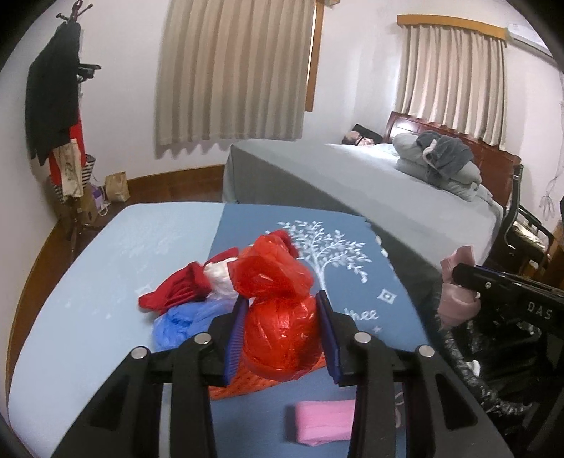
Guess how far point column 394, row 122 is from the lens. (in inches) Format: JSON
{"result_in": 91.3}
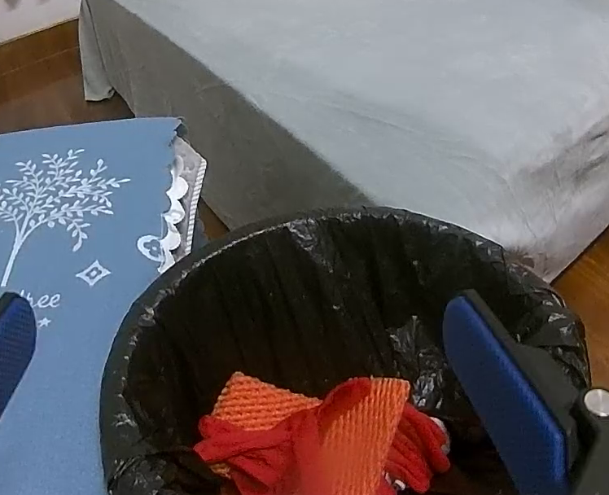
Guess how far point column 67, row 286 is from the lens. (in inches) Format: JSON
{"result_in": 16.3}
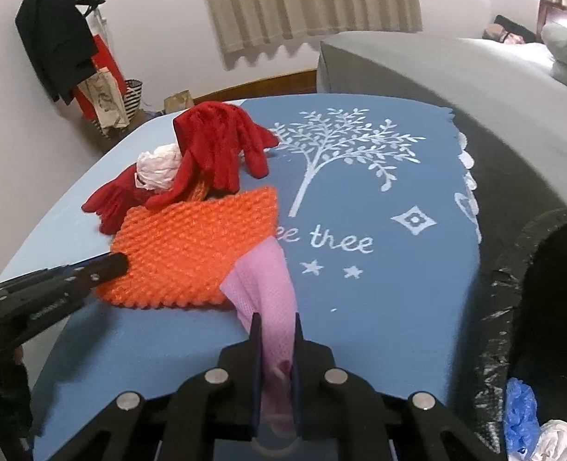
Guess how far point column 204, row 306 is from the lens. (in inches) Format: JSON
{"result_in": 7.1}
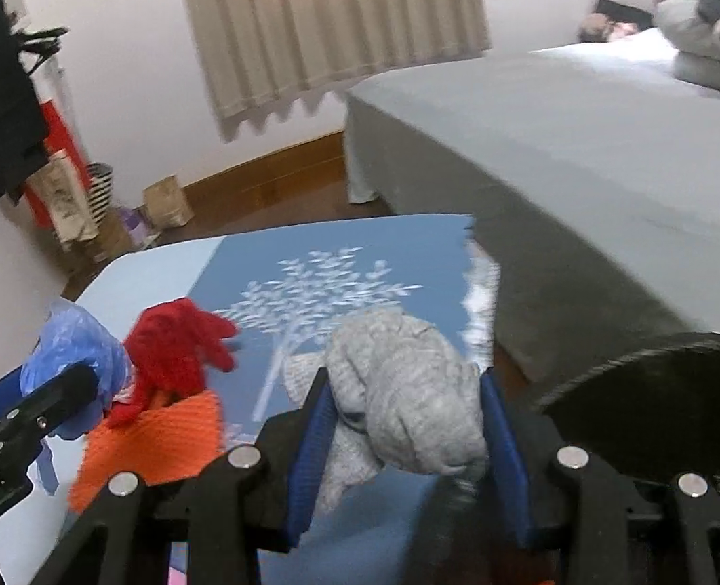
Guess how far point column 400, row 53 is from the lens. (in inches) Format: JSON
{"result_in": 75.3}
